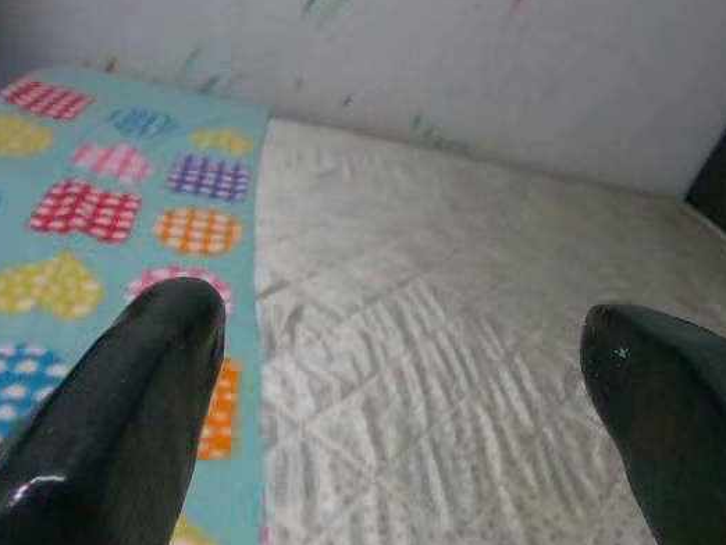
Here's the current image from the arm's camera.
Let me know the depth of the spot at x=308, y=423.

It's about 0.574 m away.

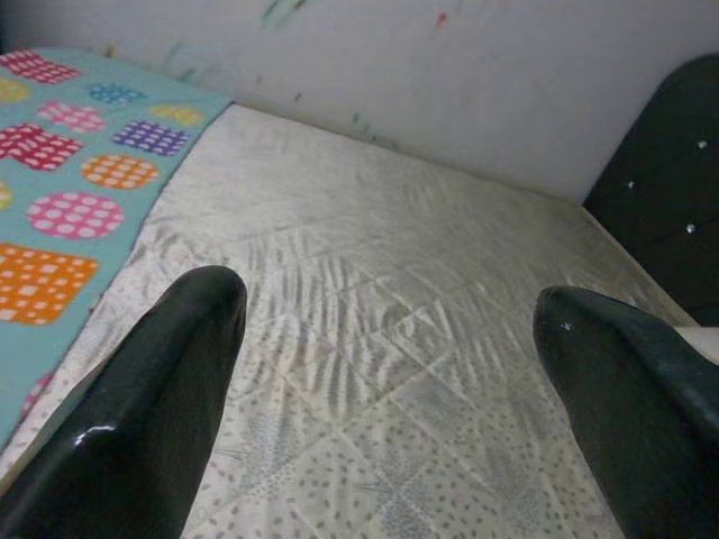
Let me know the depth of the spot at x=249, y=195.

It's about 0.896 m away.

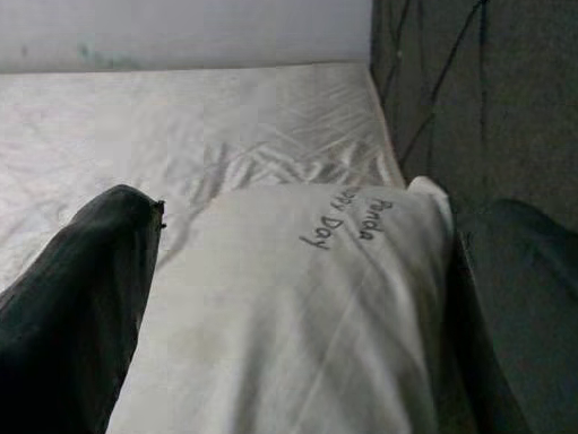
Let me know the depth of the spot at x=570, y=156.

It's about 0.269 m away.

